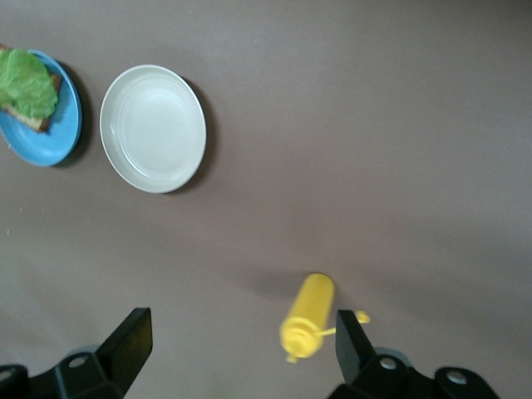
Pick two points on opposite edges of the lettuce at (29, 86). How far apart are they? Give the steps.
Actual size: about 10.8 cm
Edge pixels: (29, 51), (29, 116)
Size in pixels = 116 - 51 = 65 px
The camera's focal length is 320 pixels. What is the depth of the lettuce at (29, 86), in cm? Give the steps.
Depth = focal length * actual size / size in pixels = 320 * 10.8 / 65 = 53.2 cm
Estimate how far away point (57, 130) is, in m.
0.590
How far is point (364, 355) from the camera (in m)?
0.113
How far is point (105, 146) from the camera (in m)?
0.540
